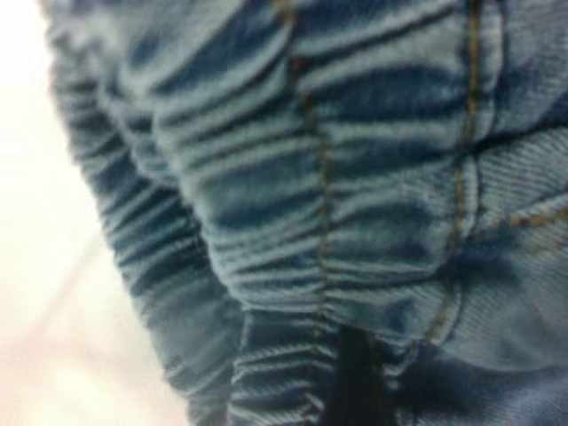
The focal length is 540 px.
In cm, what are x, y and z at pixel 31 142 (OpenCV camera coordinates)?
(-8.9, -2.7, 19.7)

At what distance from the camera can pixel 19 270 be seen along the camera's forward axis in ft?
0.772

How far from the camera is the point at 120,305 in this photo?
0.235 m

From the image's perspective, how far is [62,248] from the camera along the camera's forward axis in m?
0.221

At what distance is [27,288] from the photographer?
241mm

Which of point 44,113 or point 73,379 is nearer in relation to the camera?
point 44,113

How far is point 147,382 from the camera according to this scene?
255 mm

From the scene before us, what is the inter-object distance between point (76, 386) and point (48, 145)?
0.134 meters

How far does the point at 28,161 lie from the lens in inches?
7.93

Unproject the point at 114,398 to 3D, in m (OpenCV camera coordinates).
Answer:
(-0.081, 0.089, 0.268)

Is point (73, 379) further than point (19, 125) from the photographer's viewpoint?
Yes

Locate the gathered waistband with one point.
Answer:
(293, 177)

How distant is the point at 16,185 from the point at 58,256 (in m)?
0.034

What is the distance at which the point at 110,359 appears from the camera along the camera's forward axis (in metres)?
0.253

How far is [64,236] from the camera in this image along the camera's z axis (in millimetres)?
217

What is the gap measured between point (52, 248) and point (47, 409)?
115 mm

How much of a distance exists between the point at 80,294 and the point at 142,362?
0.045 meters

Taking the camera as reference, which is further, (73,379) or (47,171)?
(73,379)
